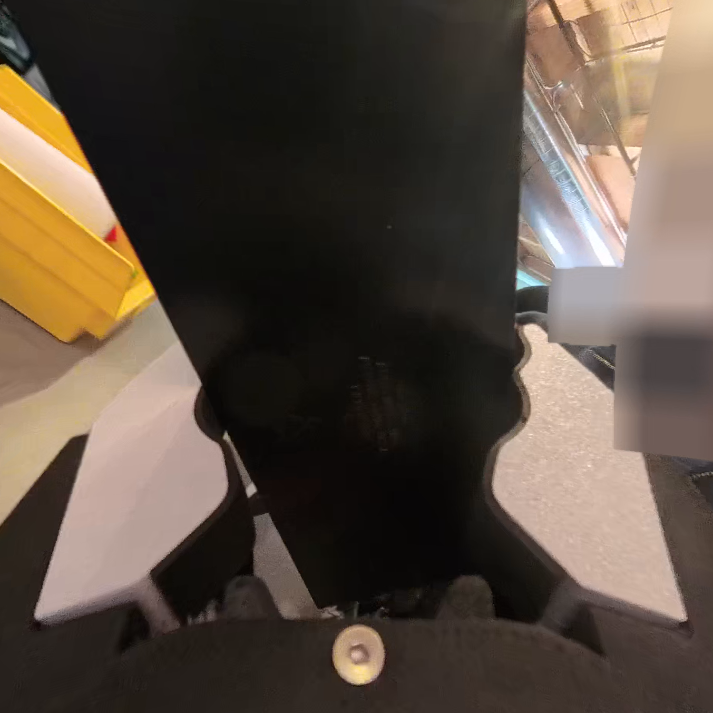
[request] What's the length of the vector from the surface at [125, 168] to the surface at [325, 197]?
Options: 0.01 metres | 0.02 metres | 0.03 metres
[reply] 0.03 metres
[request] What's the length of the vector from the surface at [271, 528] to the surface at [558, 389]?
Options: 0.18 metres | 0.37 metres
[reply] 0.37 metres
[request] What's the length of the vector from the surface at [218, 568] to the surface at [712, 492]?
Options: 0.56 metres | 0.13 metres | 0.21 metres | 0.34 metres
[reply] 0.34 metres
[request] Which would the camera see as farther away: the surface at [271, 528] or the surface at [712, 492]?
Options: the surface at [271, 528] | the surface at [712, 492]
[reply] the surface at [271, 528]
